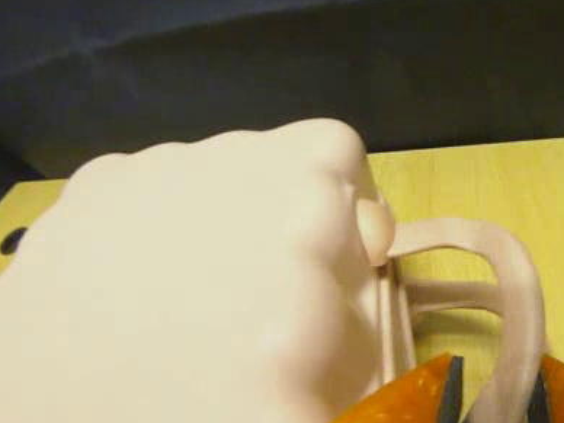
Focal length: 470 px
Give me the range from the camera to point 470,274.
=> ~32.2 centimetres
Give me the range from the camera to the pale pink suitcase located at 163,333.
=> ~15.1 centimetres
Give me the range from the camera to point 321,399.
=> ~13.0 centimetres
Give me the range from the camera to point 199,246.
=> ~17.3 centimetres
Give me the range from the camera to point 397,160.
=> ~46.8 centimetres
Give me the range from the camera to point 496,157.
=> ~42.1 centimetres
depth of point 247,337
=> ~14.0 centimetres
